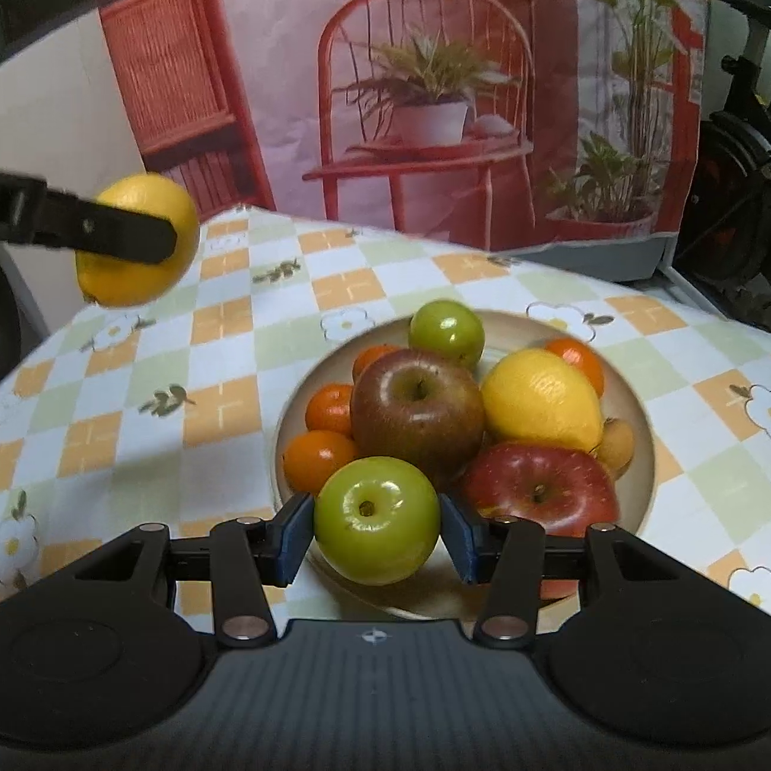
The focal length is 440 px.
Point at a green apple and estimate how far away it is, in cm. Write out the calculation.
Pixel: (378, 519)
Edge pixels: (377, 456), (377, 586)
Size in the image = 586 − 456 = 130 px
Physical size ≈ 3.9 cm
Distance from the camera = focal length × physical size ÷ size in the image = 440 × 3.9 ÷ 130 = 13.2 cm
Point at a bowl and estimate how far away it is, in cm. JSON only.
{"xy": [639, 427], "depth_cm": 20.2}
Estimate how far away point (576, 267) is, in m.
1.01
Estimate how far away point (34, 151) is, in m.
0.76
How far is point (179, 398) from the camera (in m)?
0.30
